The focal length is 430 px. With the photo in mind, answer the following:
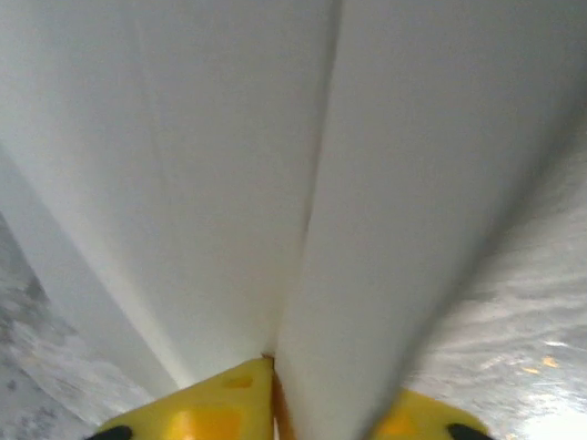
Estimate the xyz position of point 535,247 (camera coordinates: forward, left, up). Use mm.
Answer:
(111, -62, -7)

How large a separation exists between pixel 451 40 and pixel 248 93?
0.166ft

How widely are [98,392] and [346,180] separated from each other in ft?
1.319

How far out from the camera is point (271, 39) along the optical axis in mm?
101

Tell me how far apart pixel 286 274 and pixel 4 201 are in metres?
0.172

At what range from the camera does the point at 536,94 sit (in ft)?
0.289

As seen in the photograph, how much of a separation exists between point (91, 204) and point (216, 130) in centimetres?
8.5

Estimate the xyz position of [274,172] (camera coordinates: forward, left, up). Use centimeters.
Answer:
(12.3, 0.5, 1.4)

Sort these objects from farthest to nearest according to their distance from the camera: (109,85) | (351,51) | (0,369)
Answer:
(0,369) > (109,85) > (351,51)

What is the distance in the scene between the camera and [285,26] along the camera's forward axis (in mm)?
97

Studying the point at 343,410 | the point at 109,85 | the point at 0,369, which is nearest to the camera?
the point at 343,410

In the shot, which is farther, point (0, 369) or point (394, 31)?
point (0, 369)

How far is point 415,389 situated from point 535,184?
0.108m

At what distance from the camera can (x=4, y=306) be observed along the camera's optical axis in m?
0.364

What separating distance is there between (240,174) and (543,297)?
9.2 centimetres

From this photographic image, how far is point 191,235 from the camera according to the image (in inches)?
6.11

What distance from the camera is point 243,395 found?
0.242ft

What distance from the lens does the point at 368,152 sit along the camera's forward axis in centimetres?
10.7

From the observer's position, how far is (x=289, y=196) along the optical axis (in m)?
0.125

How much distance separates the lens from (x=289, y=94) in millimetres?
107

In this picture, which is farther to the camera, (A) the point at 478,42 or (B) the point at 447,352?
(B) the point at 447,352

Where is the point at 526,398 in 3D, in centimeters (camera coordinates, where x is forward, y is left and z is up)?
(15.0, -8.0, -6.2)

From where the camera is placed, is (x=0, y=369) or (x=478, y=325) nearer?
(x=478, y=325)
